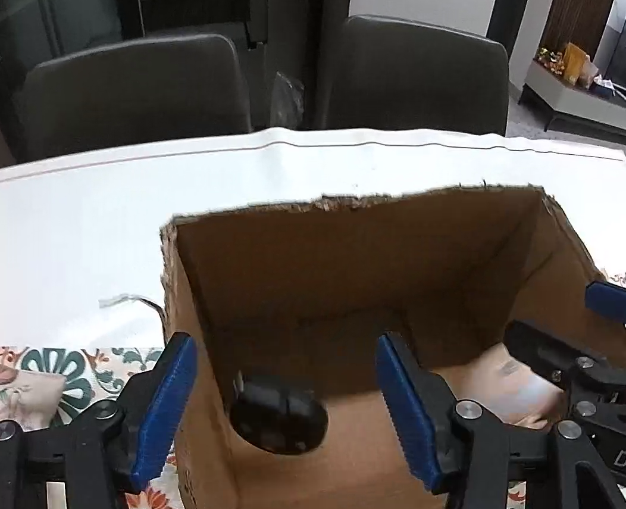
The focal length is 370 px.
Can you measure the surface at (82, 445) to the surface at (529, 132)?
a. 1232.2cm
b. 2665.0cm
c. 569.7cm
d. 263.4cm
d
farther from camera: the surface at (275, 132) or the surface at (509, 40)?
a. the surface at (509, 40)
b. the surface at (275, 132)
a
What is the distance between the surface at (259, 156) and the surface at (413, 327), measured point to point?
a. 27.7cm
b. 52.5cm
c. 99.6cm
a
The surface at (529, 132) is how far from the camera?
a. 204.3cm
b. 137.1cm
a
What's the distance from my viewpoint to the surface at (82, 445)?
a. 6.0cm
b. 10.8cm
a
